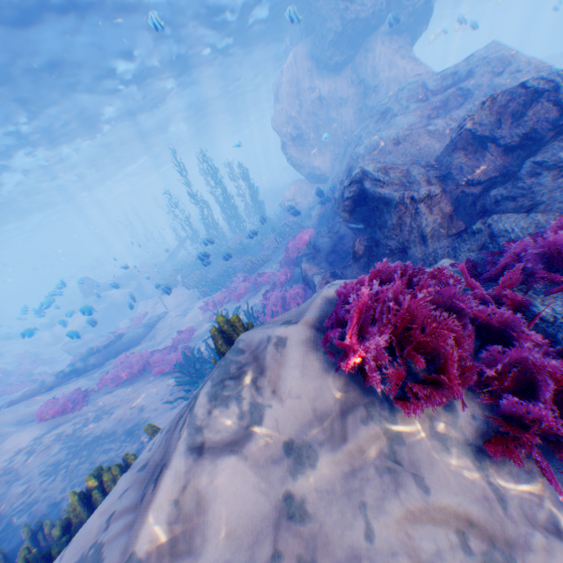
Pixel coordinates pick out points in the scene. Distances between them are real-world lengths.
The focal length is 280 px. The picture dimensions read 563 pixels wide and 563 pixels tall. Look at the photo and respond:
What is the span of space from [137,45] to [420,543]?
1989cm

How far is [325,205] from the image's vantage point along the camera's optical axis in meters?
14.2

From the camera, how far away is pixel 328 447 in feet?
6.93

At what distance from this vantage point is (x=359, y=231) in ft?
24.2

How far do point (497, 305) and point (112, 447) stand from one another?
914cm

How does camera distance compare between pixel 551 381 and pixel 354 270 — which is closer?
pixel 551 381

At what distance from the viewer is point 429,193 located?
17.0ft

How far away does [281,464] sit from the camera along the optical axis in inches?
79.5

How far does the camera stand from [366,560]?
67.0 inches

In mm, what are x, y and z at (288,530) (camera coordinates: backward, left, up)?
(-1786, -47, -1582)

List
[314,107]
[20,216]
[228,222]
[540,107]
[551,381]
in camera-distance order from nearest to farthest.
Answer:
[551,381]
[540,107]
[314,107]
[228,222]
[20,216]

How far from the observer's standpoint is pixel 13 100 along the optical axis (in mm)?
13656

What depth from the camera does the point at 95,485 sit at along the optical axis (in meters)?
4.02

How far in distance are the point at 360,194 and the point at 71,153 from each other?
88.7 feet

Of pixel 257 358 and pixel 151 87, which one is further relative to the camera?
pixel 151 87

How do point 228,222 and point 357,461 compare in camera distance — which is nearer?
point 357,461

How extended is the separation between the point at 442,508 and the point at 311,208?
1780 cm

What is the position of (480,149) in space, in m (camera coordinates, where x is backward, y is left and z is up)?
(-5.80, -4.11, 2.73)

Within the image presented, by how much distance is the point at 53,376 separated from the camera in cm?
1191

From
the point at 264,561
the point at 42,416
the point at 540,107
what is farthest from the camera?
the point at 42,416

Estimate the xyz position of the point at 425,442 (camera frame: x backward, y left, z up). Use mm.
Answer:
(-2201, -1125, -1262)

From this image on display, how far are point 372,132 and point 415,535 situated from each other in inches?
523

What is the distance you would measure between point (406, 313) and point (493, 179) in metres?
5.20
